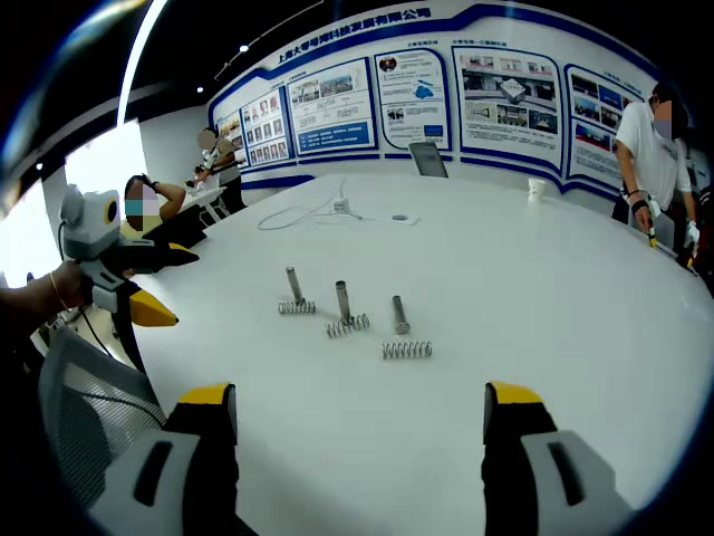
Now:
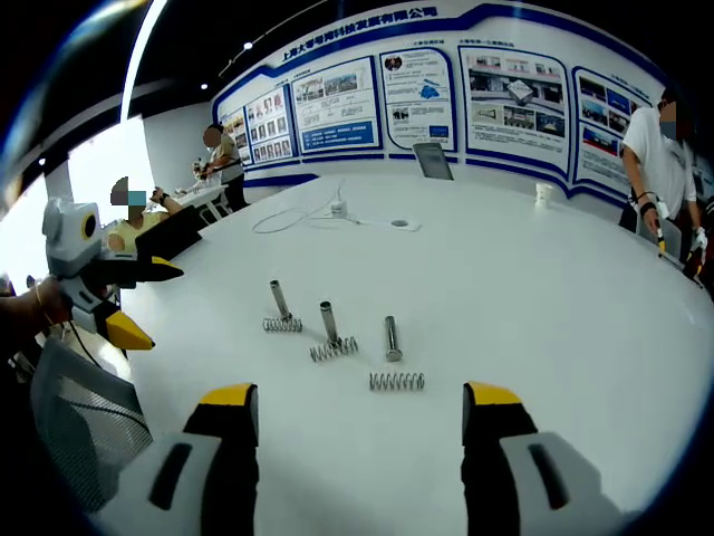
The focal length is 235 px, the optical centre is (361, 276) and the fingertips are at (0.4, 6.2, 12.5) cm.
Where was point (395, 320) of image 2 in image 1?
[401, 299]
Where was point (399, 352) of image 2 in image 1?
[408, 325]
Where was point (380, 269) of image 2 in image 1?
[385, 258]
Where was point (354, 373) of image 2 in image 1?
[367, 345]
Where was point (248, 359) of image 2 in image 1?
[263, 339]
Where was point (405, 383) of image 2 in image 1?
[415, 351]
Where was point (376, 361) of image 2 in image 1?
[386, 334]
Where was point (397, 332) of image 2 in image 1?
[404, 309]
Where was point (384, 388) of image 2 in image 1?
[395, 356]
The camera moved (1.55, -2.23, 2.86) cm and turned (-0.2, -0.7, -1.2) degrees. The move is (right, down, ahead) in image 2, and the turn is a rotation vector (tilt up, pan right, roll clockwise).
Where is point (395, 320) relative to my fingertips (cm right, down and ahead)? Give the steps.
Match in image 1: (401, 299)
Lens distortion: small
Corrected for the turn = (401, 299) rotated by (0.2, 0.7, 1.2) degrees = (403, 299)
Shift in y = 299 - 320 = -21 px
Pixels from centre = 299 - 276 = 23 px
Depth = (focal length * move down - pixels from centre * move ahead) / shift = (235 * (-2.23) - 23 * 2.86) / (-21) = (-524.05 - 65.78) / (-21) = -589.83 / (-21) = 28.1 cm
Right of the camera = (x - centre x) * depth / focal length = (395 - 361) * 28.1 / 235 = 4.1 cm
Down from the camera = (y - centre y) * depth / focal length = (320 - 276) * 28.1 / 235 = 5.3 cm
Offset = (right, down, depth) - fingertips = (4.1, 5.3, 28.1) - (0.4, 6.2, 12.5) = (3.7, -0.9, 15.6) cm
If I closed now, would that point be between the fingertips? no
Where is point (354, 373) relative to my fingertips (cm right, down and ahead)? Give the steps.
Match in image 1: (367, 345)
Lens distortion: too large to triangulate
Estimated depth ~ 22.3 cm
Right of the camera ~ -0.7 cm
Down from the camera ~ 9.9 cm
Offset = (right, down, depth) - fingertips = (-0.7, 9.9, 22.3) - (0.4, 6.2, 12.5) = (-1.1, 3.7, 9.8) cm
If I closed now, would that point be between the fingertips? no
